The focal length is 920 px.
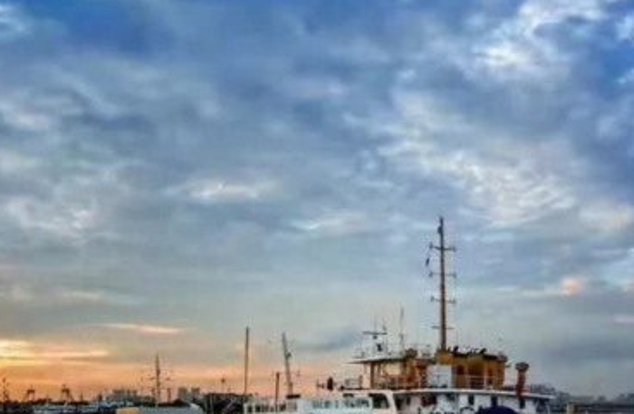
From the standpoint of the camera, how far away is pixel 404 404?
3788 centimetres

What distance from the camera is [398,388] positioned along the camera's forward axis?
38478mm

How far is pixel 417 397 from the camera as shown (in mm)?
37655

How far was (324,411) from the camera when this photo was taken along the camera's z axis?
109ft

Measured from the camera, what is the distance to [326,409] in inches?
1315

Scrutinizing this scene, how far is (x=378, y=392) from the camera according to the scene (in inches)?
1483

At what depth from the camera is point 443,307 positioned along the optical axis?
43.0 metres
